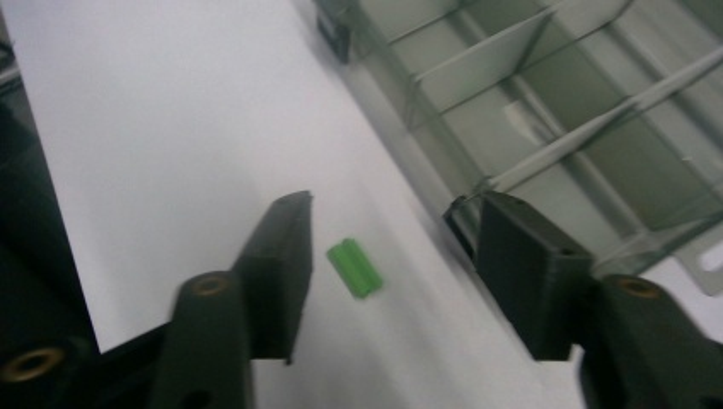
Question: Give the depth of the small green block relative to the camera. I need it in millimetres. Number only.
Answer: 160

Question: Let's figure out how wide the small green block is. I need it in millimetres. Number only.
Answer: 14

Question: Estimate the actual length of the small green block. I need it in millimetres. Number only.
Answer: 26

